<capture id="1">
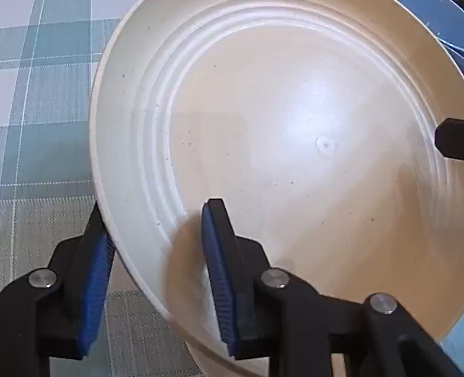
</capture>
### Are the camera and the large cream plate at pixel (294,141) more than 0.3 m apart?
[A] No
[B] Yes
[A] No

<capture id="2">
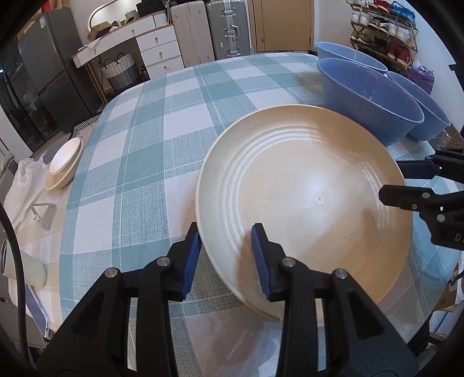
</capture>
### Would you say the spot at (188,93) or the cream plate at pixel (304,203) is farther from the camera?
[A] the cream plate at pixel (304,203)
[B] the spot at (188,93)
[B] the spot at (188,93)

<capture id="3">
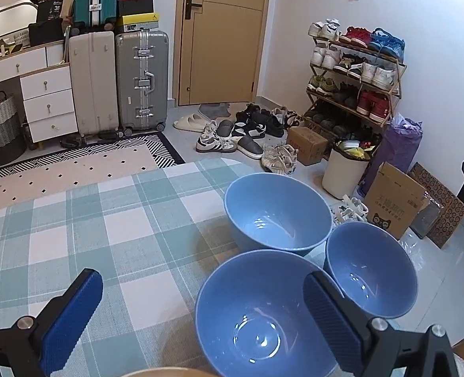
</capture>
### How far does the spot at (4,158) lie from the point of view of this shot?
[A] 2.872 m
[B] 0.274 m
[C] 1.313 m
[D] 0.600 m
[C] 1.313 m

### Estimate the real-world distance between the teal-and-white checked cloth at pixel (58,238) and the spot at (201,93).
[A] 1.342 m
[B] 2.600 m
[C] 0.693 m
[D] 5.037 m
[B] 2.600 m

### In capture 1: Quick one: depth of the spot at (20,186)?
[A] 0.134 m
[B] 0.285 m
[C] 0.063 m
[B] 0.285 m

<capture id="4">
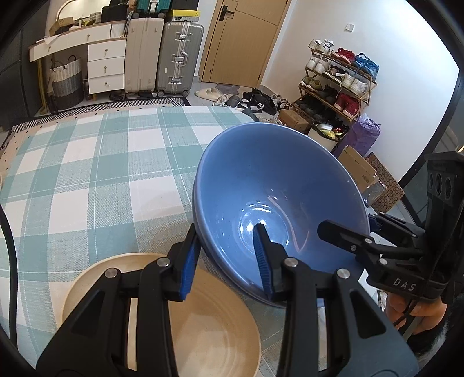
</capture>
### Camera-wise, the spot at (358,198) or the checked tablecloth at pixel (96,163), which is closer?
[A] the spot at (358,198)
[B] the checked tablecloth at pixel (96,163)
[A] the spot at (358,198)

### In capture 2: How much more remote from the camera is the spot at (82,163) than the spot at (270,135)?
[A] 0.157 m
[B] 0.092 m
[B] 0.092 m

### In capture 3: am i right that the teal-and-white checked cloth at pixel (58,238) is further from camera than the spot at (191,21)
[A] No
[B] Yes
[A] No

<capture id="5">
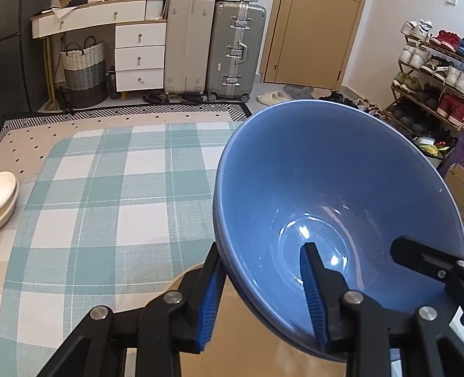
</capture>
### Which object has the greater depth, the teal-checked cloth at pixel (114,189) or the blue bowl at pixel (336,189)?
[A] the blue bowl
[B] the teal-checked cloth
[B] the teal-checked cloth

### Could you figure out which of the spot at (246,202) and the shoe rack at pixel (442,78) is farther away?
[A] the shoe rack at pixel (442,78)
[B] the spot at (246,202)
[A] the shoe rack at pixel (442,78)

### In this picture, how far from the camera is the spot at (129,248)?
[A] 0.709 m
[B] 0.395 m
[B] 0.395 m

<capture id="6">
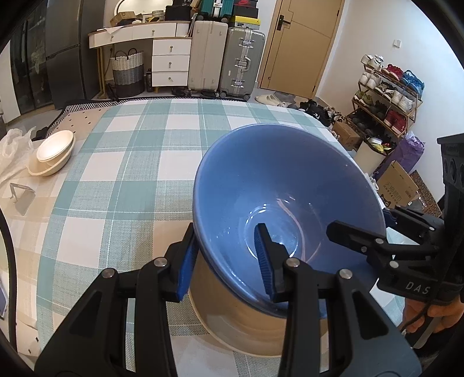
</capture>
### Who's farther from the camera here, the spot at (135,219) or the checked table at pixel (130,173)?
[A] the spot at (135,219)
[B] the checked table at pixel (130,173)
[B] the checked table at pixel (130,173)

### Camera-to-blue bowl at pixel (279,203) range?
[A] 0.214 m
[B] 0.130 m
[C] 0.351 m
[A] 0.214 m

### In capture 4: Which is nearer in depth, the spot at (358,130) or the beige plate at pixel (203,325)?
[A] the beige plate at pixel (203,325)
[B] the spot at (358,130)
[A] the beige plate at pixel (203,325)

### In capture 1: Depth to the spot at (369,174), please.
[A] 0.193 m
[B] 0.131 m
[A] 0.193 m

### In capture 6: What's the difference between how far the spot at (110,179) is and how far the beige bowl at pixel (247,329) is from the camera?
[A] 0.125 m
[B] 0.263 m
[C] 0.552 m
[A] 0.125 m

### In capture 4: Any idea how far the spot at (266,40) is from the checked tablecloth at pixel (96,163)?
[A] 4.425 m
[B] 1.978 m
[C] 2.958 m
[C] 2.958 m

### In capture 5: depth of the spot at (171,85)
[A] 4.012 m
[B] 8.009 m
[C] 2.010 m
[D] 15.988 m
[C] 2.010 m

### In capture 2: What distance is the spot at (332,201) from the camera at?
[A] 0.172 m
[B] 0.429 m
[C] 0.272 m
[A] 0.172 m

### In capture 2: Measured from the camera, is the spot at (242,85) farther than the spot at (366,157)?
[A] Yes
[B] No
[A] Yes

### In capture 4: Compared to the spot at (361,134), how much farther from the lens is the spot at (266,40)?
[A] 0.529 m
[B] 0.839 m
[B] 0.839 m

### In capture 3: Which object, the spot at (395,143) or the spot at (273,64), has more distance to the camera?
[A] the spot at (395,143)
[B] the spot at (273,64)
[B] the spot at (273,64)

